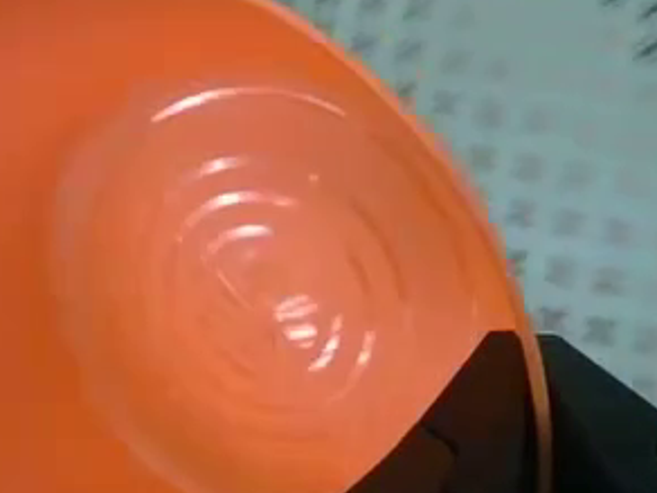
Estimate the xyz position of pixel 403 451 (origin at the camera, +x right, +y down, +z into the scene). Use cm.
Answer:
(0.7, 1.9, 6.9)

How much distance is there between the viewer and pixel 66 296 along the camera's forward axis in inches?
5.93

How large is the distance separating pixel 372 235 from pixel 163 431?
0.058m

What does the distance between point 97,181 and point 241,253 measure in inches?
1.17

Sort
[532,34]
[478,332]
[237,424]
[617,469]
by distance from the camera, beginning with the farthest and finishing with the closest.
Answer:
1. [532,34]
2. [237,424]
3. [478,332]
4. [617,469]

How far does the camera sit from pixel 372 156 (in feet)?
0.411

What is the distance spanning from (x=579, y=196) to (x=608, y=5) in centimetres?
4.7

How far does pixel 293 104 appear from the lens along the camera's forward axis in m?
0.128

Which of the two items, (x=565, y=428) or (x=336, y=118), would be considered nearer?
(x=565, y=428)

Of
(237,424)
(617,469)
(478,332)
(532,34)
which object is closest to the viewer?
(617,469)

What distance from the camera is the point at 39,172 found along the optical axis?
14.1cm

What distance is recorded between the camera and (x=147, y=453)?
151 millimetres

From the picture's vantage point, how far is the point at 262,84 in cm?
12.8

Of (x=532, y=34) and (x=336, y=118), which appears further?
(x=532, y=34)

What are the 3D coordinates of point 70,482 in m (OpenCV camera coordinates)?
(-0.047, 0.044, 0.145)

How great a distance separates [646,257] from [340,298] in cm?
7.1

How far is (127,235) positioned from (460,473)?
3.83 inches

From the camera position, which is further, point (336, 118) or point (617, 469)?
point (336, 118)

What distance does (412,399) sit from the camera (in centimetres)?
13.1

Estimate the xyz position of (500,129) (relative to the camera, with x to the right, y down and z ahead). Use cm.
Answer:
(4.0, -2.7, 16.5)

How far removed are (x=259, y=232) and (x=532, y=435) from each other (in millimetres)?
71

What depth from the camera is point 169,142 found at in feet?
0.451

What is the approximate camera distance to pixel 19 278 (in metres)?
0.148
